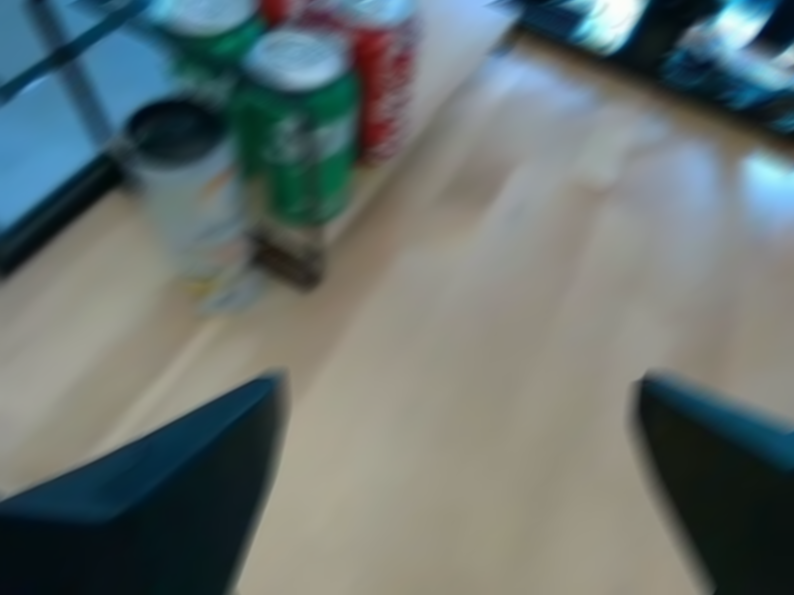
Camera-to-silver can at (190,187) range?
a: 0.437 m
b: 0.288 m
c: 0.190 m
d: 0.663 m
b
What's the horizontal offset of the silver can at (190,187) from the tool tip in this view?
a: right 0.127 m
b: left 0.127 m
b
